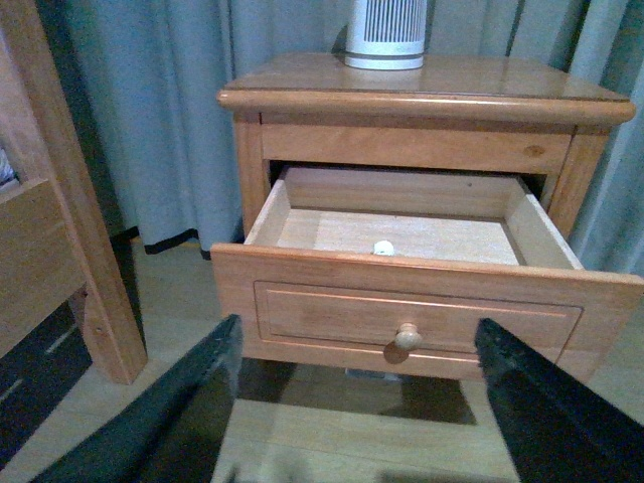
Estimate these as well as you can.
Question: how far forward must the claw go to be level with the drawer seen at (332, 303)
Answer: Approx. 223 mm.

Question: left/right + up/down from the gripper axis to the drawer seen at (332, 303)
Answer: Right 2 mm and down 165 mm.

